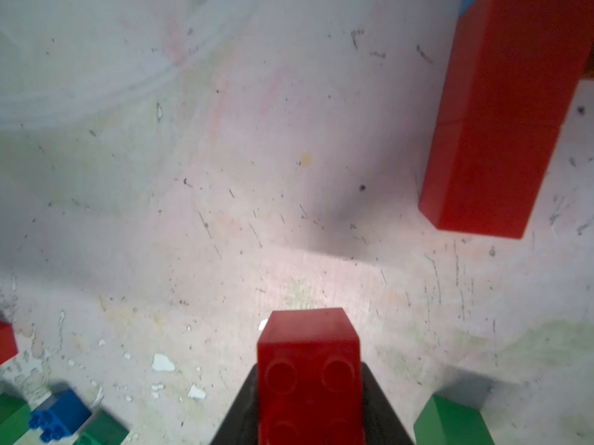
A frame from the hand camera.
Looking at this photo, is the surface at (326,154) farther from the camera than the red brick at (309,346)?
yes
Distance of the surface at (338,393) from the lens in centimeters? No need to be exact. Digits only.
7
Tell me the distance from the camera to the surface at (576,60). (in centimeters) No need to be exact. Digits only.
8
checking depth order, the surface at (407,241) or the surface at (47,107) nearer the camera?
surface at (407,241)
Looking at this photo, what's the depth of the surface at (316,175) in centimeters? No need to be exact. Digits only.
14
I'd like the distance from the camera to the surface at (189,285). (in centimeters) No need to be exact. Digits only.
18
